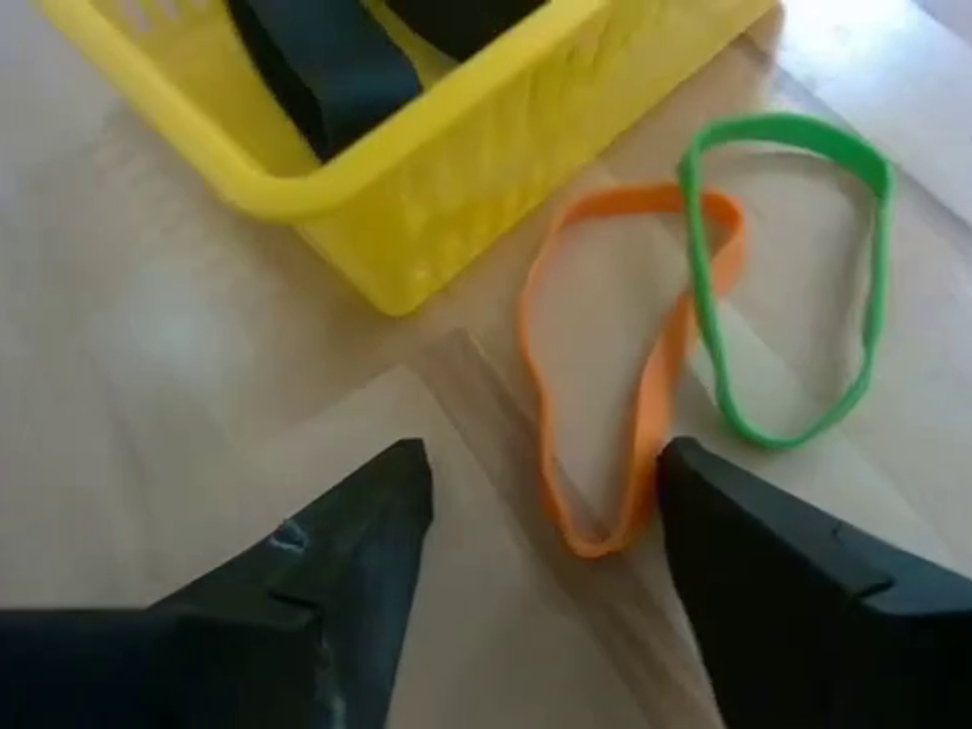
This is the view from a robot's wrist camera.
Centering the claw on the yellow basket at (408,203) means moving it 2.2 centimetres left and 4.4 centimetres up.
